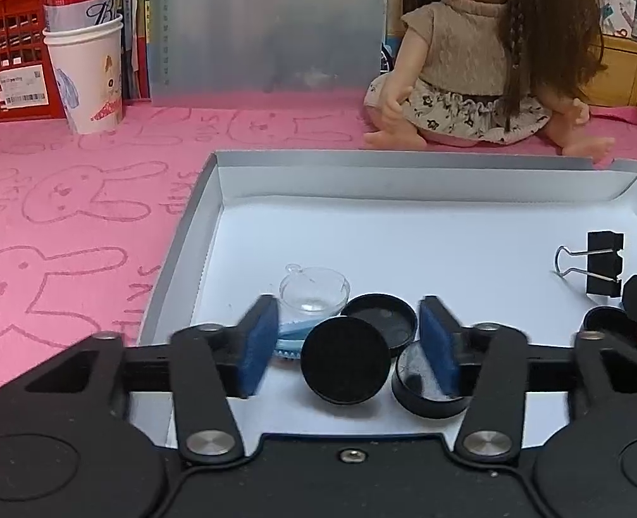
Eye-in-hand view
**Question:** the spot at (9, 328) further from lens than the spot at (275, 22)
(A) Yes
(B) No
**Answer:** (B)

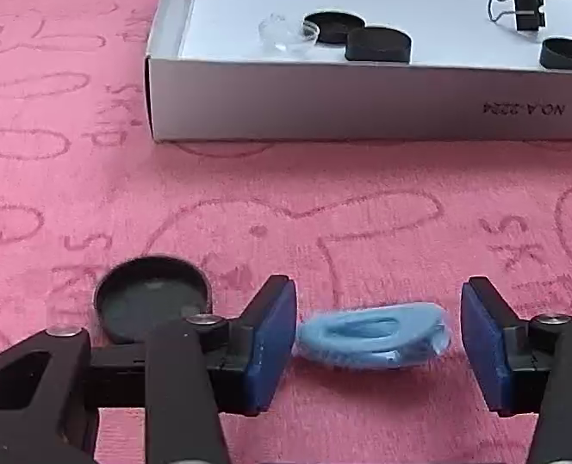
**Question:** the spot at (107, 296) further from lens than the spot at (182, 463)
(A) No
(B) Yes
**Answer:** (B)

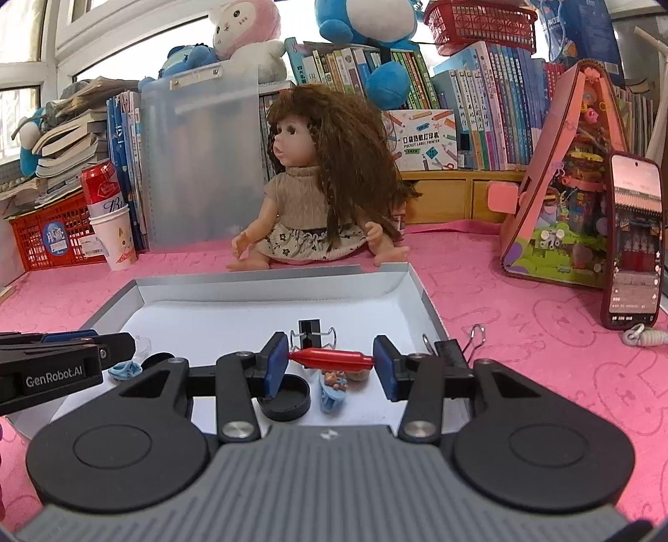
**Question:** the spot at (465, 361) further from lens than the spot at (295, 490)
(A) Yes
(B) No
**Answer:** (A)

